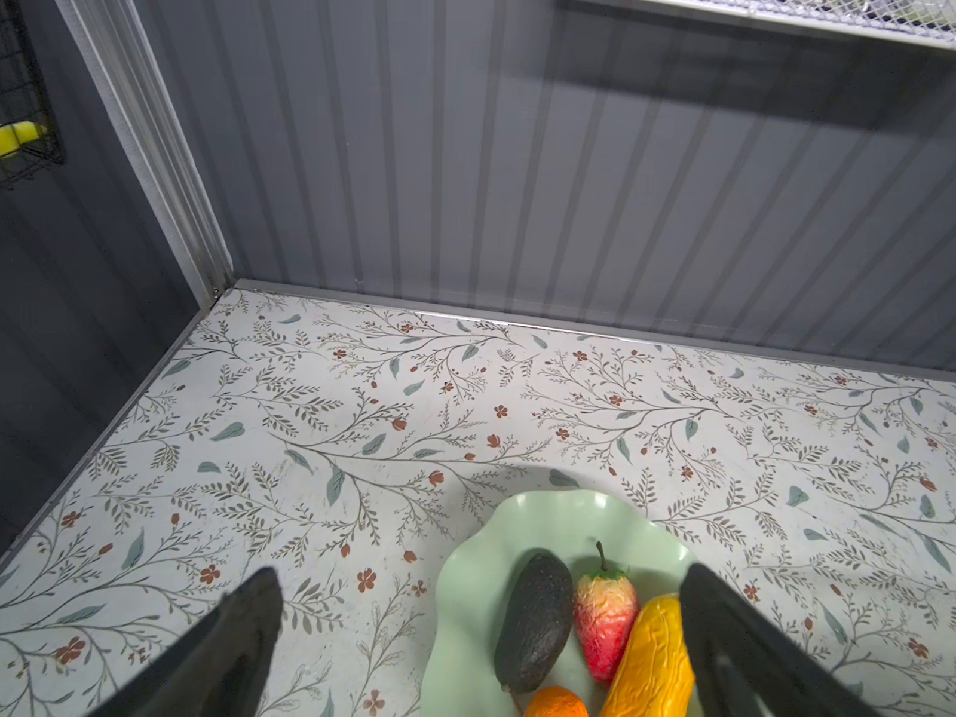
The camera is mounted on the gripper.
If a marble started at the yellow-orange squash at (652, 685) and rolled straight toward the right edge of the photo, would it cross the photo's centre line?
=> no
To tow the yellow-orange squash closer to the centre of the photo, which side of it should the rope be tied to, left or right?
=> left
